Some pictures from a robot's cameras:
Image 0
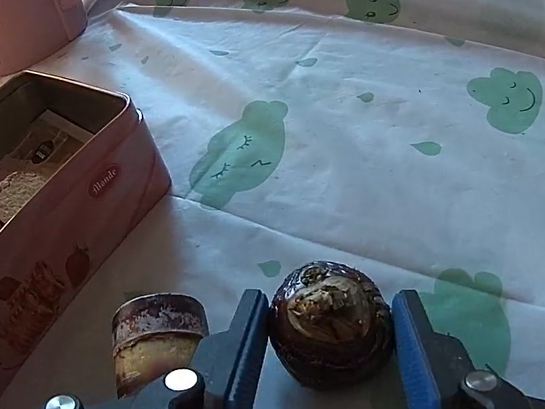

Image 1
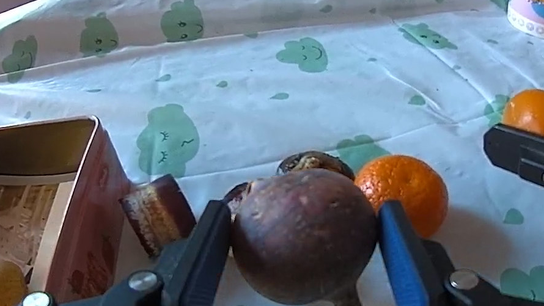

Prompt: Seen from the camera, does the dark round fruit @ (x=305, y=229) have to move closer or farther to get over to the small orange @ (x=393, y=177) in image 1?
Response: farther

